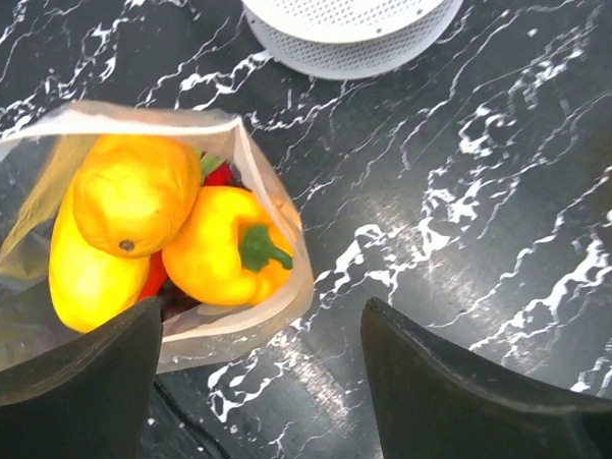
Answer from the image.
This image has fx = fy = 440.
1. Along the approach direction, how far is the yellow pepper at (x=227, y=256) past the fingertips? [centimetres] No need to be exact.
6 centimeters.
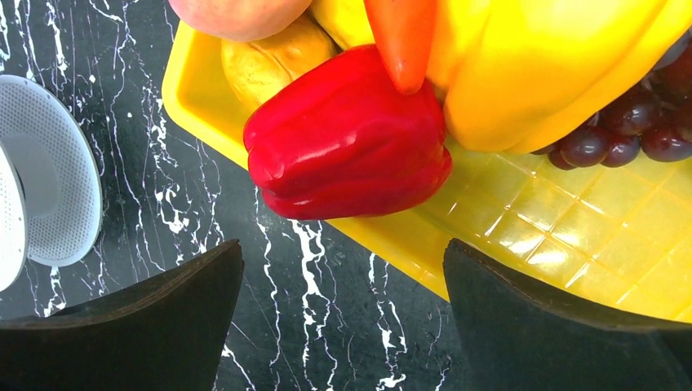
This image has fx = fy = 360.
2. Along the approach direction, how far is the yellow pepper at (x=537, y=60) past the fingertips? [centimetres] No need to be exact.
2 centimeters.
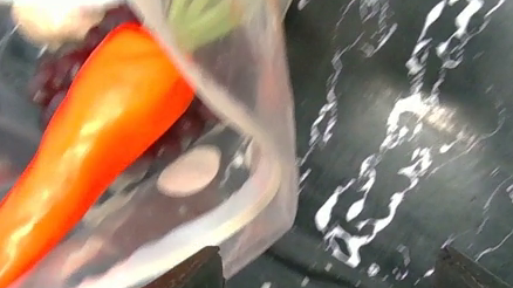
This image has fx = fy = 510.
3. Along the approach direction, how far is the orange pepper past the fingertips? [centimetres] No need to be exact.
7 centimeters.
